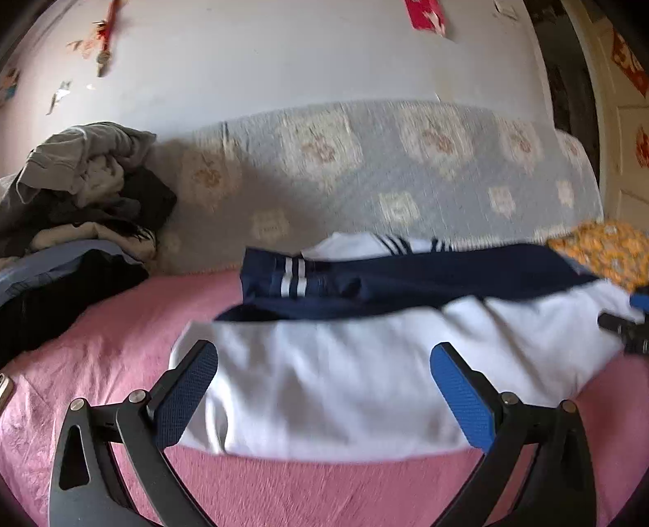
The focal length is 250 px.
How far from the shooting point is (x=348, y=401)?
0.169m

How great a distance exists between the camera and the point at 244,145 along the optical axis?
1.834ft

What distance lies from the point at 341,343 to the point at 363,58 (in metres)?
0.728

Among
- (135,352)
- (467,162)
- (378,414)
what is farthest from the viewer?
(467,162)

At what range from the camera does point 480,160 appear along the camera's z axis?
51.7cm

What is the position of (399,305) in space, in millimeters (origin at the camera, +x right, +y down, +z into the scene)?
(83, 46, 271)

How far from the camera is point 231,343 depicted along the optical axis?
0.204m

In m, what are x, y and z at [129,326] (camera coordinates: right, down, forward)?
(-0.281, 0.088, 0.278)

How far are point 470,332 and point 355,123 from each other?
1.695ft

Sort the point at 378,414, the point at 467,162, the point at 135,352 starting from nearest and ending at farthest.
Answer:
the point at 378,414, the point at 135,352, the point at 467,162

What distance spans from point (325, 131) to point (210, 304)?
0.454m

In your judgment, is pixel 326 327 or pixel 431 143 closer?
pixel 326 327

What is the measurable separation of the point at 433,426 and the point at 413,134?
1.930 feet

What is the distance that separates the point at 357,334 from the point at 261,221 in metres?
0.411

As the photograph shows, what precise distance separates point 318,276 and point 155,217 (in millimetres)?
516

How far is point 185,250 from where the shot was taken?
56.2 cm

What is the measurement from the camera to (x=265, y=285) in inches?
12.59

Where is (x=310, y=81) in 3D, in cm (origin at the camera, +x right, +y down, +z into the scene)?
(-3.8, -50.0, 56.3)

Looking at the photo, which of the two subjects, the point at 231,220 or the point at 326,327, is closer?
the point at 326,327

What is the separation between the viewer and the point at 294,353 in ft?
0.677

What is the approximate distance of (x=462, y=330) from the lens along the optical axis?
0.212 meters

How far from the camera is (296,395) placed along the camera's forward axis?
0.171 meters

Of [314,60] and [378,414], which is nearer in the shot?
[378,414]
